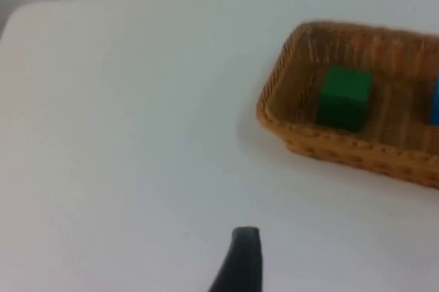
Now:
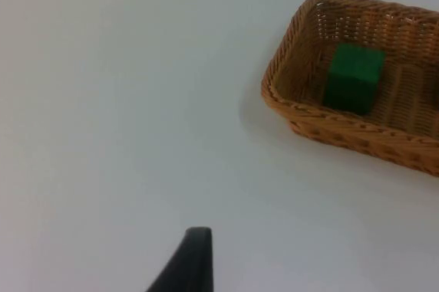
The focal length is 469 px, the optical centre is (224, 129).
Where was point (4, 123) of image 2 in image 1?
[11, 153]
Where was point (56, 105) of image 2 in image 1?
[61, 135]
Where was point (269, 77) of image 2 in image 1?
[263, 100]
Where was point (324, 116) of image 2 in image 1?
[317, 135]
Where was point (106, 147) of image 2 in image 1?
[110, 173]
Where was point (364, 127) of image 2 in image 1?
[356, 145]
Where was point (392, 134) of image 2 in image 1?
[383, 150]
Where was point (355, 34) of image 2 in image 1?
[345, 57]
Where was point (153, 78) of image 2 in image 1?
[154, 105]
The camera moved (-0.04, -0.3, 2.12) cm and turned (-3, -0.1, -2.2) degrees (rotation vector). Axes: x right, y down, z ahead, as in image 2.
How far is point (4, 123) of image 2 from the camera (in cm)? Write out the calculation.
In image 1: (11, 153)
Lens distortion: small
Corrected for the turn = (11, 153) rotated by (3, 0.1, 2.2) degrees = (12, 120)
Shift in x = 12 - 4 = 8 px, too small to triangulate
Estimated depth ≈ 52.3 cm
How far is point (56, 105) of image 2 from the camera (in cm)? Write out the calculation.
In image 1: (61, 135)
Lens distortion: small
Corrected for the turn = (61, 135) rotated by (3, 0.1, 2.2) degrees = (62, 104)
Shift in x = 62 - 56 = 6 px, too small to triangulate
Estimated depth ≈ 53.8 cm
